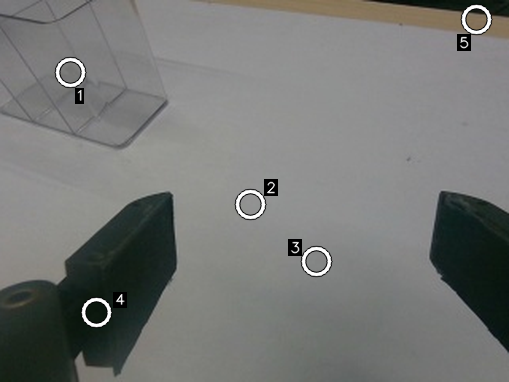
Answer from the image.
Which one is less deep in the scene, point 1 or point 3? Point 3.
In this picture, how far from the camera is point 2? About 199 millimeters.
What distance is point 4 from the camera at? About 66 millimeters.
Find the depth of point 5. About 334 millimeters.
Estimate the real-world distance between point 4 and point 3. About 123 millimeters.
